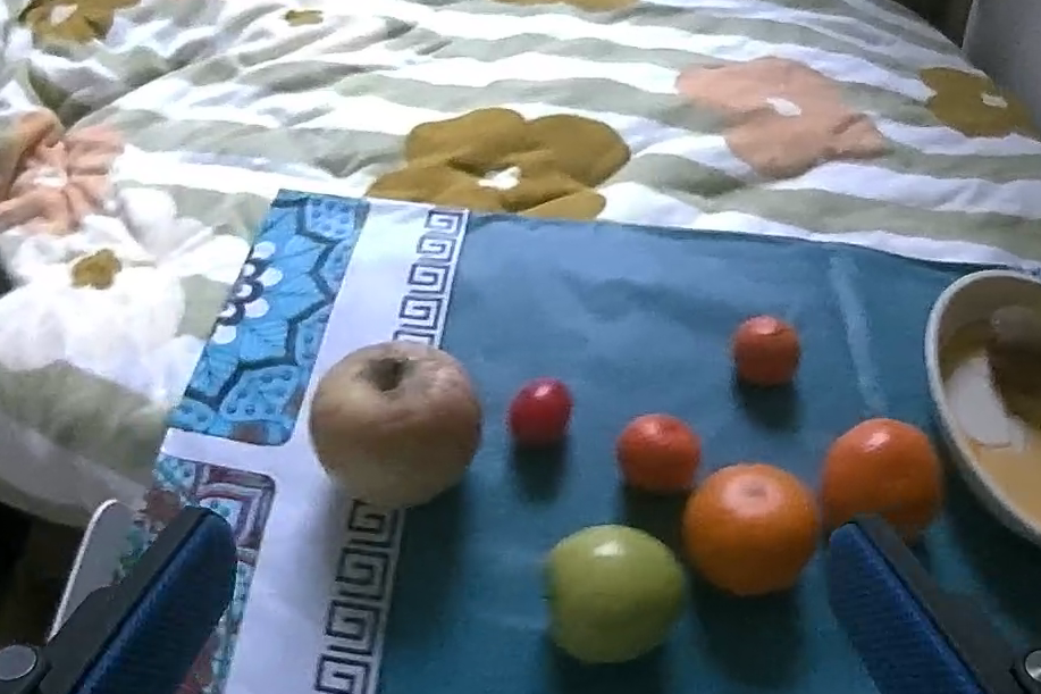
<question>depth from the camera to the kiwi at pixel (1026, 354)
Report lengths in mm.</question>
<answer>332 mm</answer>
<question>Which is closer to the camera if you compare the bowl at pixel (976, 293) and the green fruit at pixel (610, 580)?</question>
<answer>The green fruit</answer>
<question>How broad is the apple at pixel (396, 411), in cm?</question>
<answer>7 cm</answer>
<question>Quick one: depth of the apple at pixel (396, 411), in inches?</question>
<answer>10 in</answer>
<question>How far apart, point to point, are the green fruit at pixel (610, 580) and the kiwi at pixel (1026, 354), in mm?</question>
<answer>287 mm</answer>
